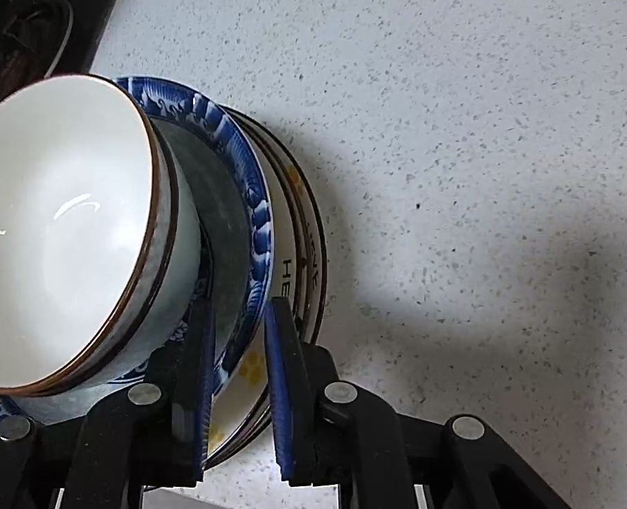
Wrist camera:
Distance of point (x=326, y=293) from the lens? Looks like 21 centimetres.
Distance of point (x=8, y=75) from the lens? Looks like 33 centimetres.
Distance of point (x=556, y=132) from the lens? Looks like 20 centimetres.
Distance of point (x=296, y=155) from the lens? Looks like 24 centimetres.
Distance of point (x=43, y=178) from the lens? Looks like 13 centimetres.
